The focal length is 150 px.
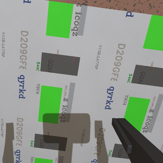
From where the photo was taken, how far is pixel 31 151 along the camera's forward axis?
18.0 cm

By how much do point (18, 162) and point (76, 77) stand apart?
13.1 cm

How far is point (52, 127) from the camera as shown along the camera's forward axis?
0.173 m

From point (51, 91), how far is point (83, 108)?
0.134ft

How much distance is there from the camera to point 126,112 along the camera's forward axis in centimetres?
17.5

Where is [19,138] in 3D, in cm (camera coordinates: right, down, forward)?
(-7.3, 6.8, 17.4)

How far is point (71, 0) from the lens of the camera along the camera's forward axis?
0.451 ft

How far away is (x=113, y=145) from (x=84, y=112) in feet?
0.182

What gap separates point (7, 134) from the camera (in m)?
0.171

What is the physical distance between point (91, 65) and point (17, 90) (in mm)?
83

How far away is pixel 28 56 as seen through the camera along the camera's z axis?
14.8 cm

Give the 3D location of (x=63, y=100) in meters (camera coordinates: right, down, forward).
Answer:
(-0.020, 0.020, 0.164)

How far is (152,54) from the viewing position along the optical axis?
15.9 cm

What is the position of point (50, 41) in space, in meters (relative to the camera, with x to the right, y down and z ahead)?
(-0.031, -0.039, 0.146)

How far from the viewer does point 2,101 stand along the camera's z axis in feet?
0.520

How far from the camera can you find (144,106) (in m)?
0.174
